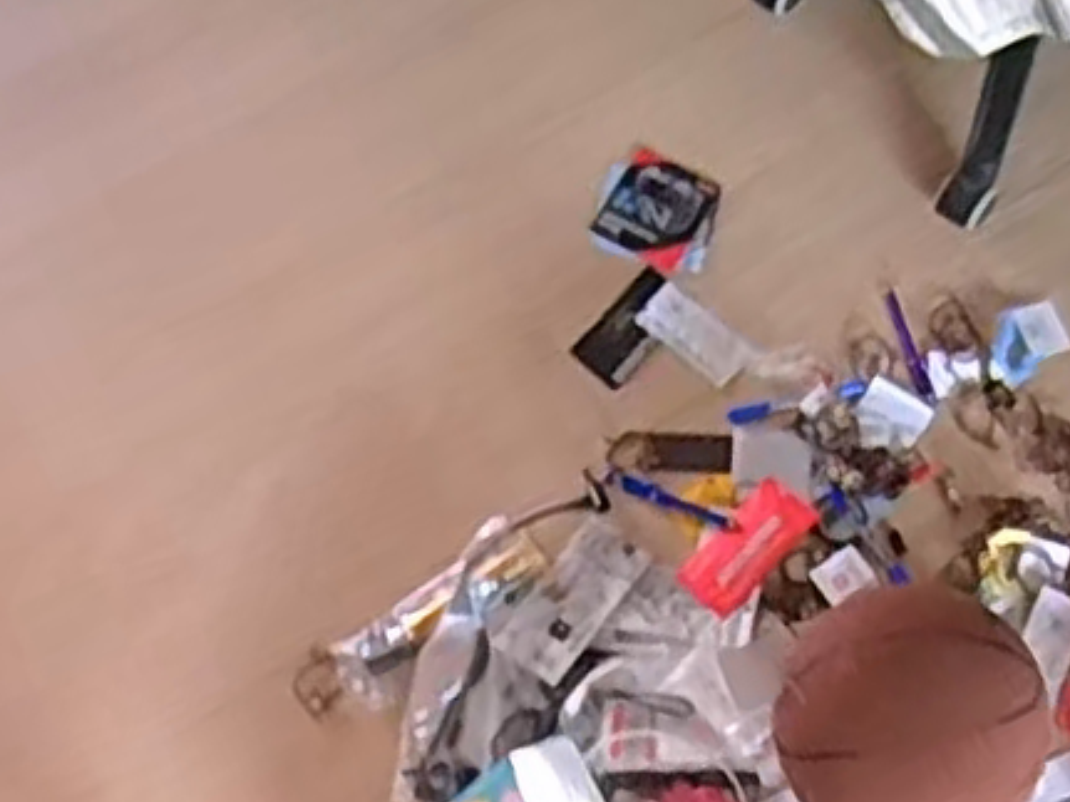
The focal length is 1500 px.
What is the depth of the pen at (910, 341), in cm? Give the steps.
Opposite edges: (890, 288), (930, 403)
Physical span parallel to the image plane ≈ 12.0 cm
Span in pixels = √((930 - 890)² + (403 - 288)²) = 122 px
Distance from the camera = focal length · physical span / span in pixels = 1500 · 12.0 / 122 = 147.5 cm
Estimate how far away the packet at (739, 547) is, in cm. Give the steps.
Opposite edges: (796, 493), (695, 599)
Physical span parallel to the image plane ≈ 13.9 cm
Span in pixels = √((796 - 695)² + (599 - 493)²) = 146 px
Distance from the camera = focal length · physical span / span in pixels = 1500 · 13.9 / 146 = 142.8 cm
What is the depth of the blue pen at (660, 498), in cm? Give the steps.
Opposite edges: (606, 476), (727, 525)
Physical span parallel to the image plane ≈ 12.4 cm
Span in pixels = √((727 - 606)² + (525 - 476)²) = 131 px
Distance from the camera = focal length · physical span / span in pixels = 1500 · 12.4 / 131 = 142.0 cm
